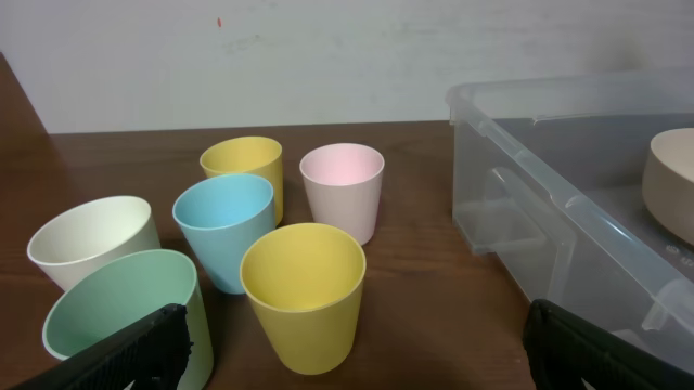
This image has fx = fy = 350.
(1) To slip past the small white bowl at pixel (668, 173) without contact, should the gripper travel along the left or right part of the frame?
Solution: Left.
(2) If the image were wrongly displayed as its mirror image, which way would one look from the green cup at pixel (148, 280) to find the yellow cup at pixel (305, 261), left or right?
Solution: Left.
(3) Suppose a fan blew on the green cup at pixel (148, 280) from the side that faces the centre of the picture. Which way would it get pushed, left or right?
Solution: Left.
